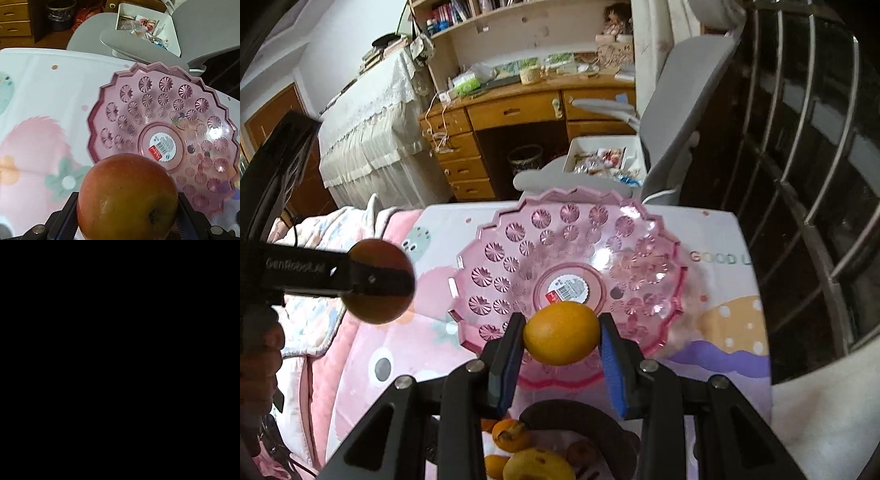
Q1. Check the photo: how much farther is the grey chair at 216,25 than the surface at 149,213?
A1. Around 36.1cm.

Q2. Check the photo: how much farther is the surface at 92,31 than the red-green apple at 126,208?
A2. Around 61.2cm.

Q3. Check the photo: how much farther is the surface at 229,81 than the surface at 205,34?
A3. Around 19.3cm.

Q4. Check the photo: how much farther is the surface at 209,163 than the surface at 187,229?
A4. Around 22.2cm.

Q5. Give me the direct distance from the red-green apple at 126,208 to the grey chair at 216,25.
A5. Around 58.5cm.

